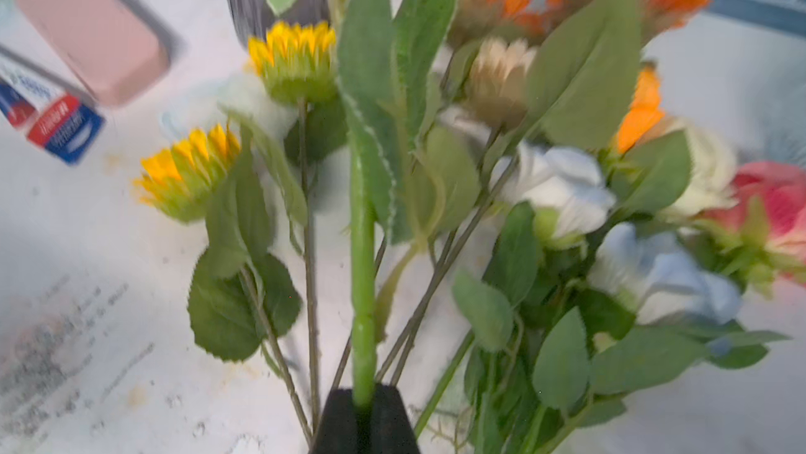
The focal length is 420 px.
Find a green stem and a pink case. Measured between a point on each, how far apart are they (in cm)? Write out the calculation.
Green stem: pixel (461, 354), depth ≈ 27.0 cm
Pink case: pixel (101, 38), depth ≈ 36.0 cm
Difference across the image ≈ 35.8 cm
Depth difference = 36.0 − 27.0 = 9.0 cm
Distance = √(difference across the image² + depth difference²) = √(35.8² + 9.0²) = 36.9 cm
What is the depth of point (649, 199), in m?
0.269
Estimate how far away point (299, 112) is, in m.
0.330
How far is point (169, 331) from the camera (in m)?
0.283
